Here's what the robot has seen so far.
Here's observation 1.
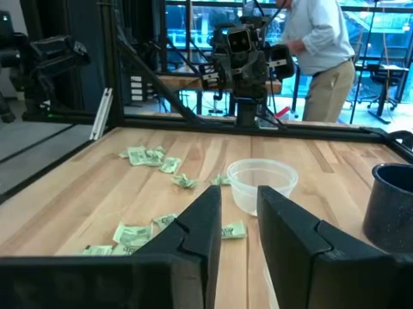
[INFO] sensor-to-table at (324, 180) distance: 51 cm
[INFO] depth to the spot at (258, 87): 55 cm
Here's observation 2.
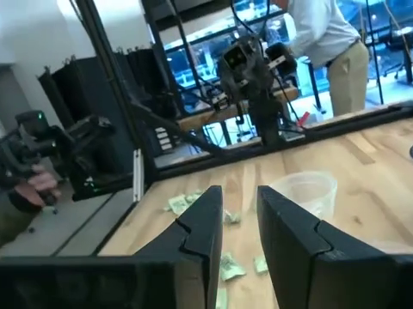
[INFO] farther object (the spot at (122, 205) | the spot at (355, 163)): the spot at (122, 205)
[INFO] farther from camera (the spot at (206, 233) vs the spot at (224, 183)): the spot at (224, 183)
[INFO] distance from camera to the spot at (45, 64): 419 cm
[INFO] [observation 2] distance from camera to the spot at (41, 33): 409 cm
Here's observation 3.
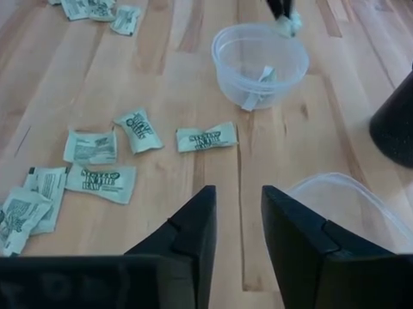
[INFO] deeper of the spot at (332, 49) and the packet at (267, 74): the spot at (332, 49)
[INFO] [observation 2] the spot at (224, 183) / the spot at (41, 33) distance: 457 cm
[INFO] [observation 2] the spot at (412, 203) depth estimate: 37 cm
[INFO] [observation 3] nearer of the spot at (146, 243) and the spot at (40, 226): the spot at (146, 243)
